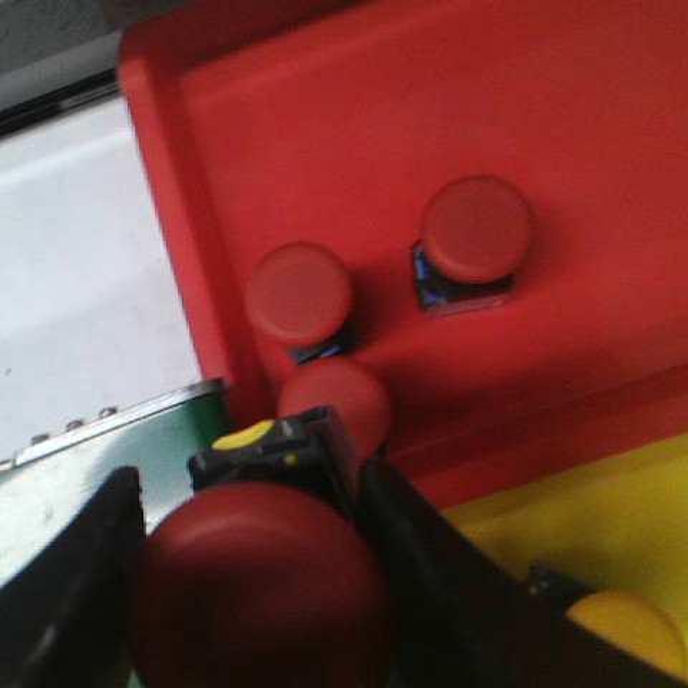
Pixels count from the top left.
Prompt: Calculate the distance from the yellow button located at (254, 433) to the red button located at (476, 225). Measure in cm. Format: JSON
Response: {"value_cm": 15}

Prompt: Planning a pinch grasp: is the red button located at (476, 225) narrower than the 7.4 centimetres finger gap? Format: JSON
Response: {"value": true}

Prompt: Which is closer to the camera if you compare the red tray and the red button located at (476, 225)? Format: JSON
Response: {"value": "red button"}

